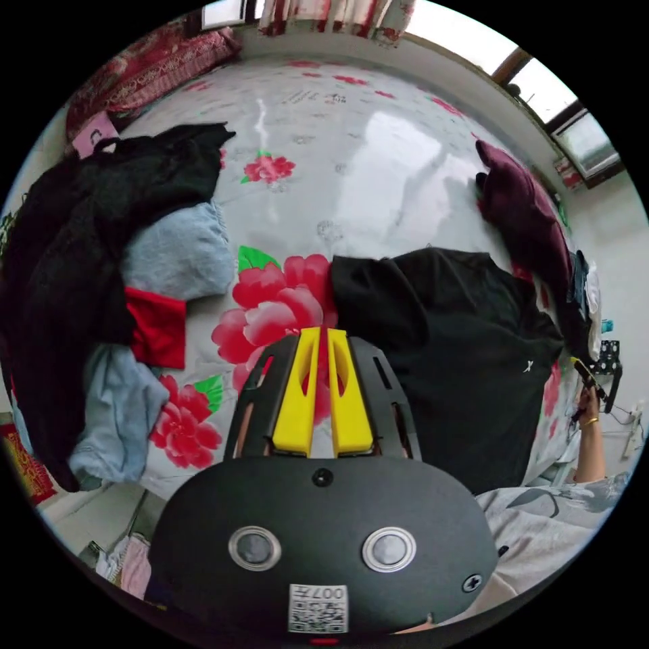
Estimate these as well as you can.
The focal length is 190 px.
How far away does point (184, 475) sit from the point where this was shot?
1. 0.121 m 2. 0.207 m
2
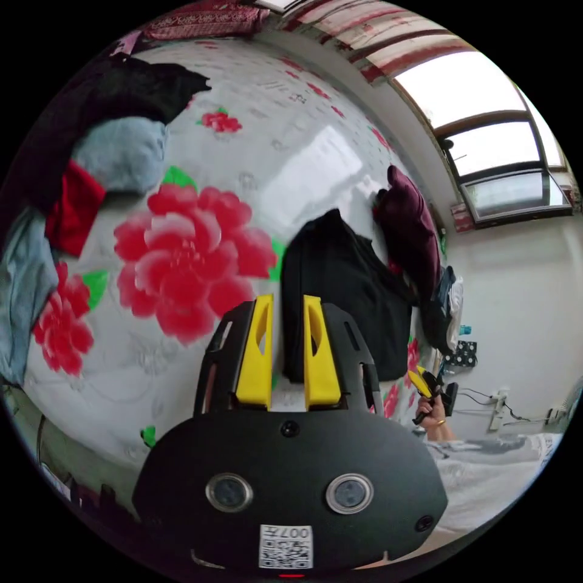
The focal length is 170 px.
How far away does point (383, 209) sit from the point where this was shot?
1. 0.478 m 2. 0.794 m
1
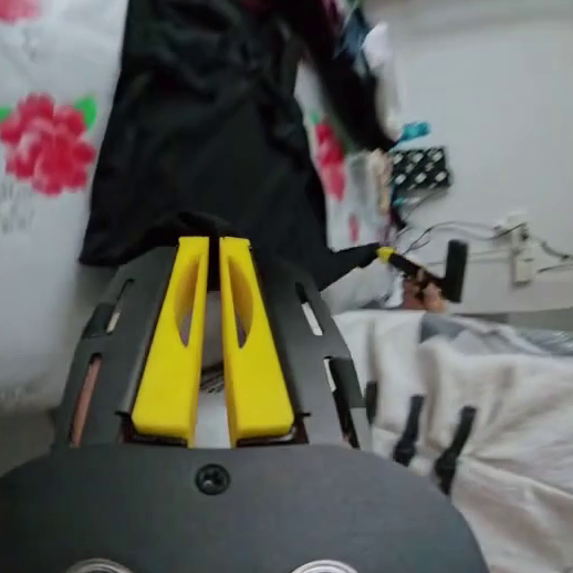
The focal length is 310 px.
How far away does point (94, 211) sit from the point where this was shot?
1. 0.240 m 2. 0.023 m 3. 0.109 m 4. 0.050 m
1
